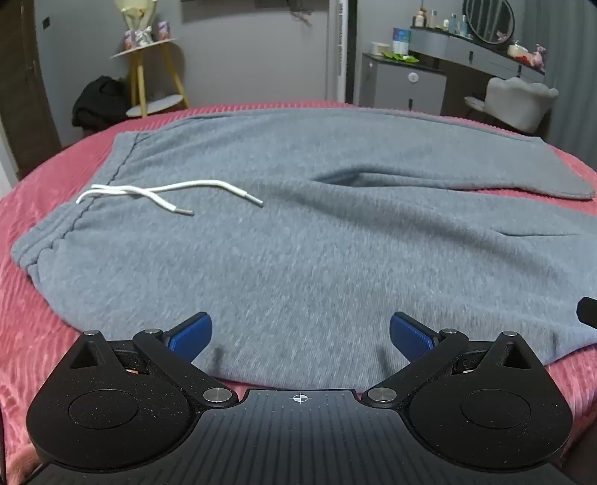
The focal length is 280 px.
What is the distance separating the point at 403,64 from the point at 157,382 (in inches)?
59.63

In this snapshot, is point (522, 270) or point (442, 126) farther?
point (442, 126)

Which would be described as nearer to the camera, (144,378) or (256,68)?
(144,378)

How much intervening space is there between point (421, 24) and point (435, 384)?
1.80m

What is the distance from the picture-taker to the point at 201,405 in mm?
59

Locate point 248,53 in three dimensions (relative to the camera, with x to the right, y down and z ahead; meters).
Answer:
(-0.337, -1.229, 1.403)

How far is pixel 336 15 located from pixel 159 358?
1.81 metres

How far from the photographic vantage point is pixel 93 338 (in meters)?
0.08

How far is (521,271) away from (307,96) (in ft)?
5.80

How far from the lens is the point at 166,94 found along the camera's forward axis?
1496 millimetres

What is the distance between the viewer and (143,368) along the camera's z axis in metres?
0.08

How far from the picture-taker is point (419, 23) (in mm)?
1095

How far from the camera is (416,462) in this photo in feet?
0.13

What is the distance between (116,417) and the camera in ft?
0.15

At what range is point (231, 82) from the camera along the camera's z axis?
1527 millimetres

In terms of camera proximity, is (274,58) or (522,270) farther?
(274,58)

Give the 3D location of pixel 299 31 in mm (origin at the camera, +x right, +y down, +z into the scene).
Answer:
(-16, -1327, 1317)
